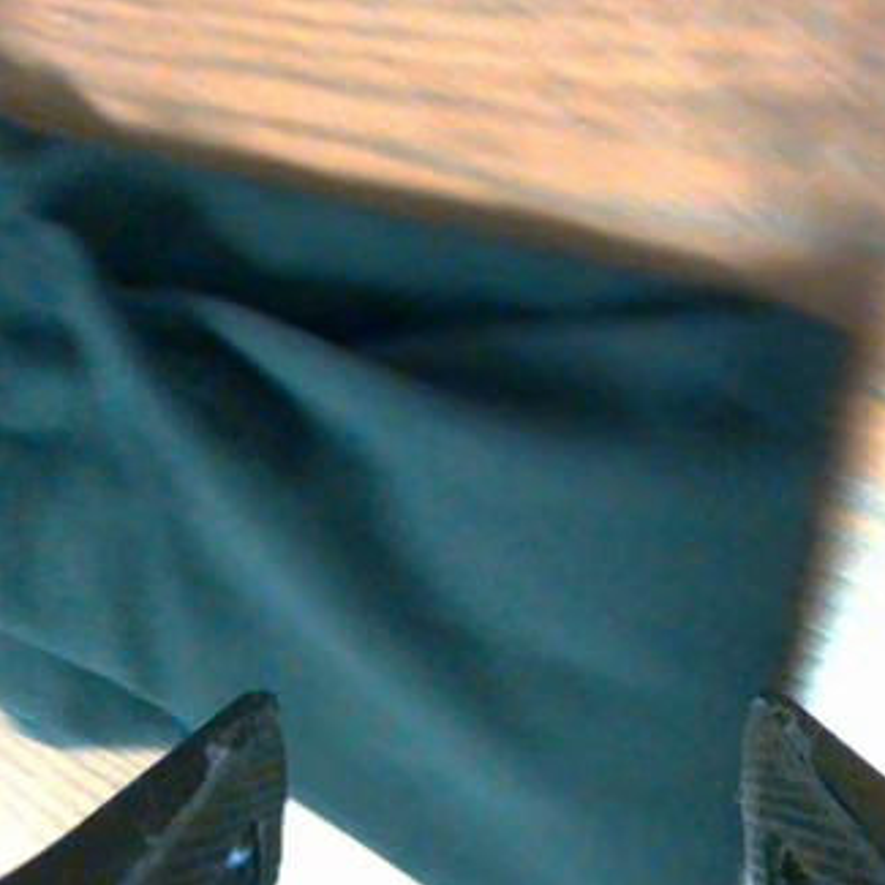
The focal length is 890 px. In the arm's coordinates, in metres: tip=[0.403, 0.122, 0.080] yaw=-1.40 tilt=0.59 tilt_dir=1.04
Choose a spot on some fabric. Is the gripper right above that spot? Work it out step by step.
Fabric: at (322, 453)
Spot straight below the gripper: (713, 597)
Offset right in the image ≈ -0.085 m
Offset up in the image ≈ 0.026 m
Image right, in the arm's axes = (cos(yaw), sin(yaw)) = (cos(-1.40), sin(-1.40)) = (0.170, -0.985)
Image up, in the arm's axes = (-sin(yaw), cos(yaw)) = (0.985, 0.170)
Move = offset right * image right + offset up * image up = -0.085 * (0.170, -0.985) + 0.026 * (0.985, 0.170) = (0.011, 0.088) m
New position = tip + move = (0.403, 0.122) + (0.011, 0.088) = (0.414, 0.210) m
Distance to move = sqrt(0.011^2 + 0.088^2) = 0.089 m
Lined up (within 0.02 m)? 0.089 >= 0.02, so no
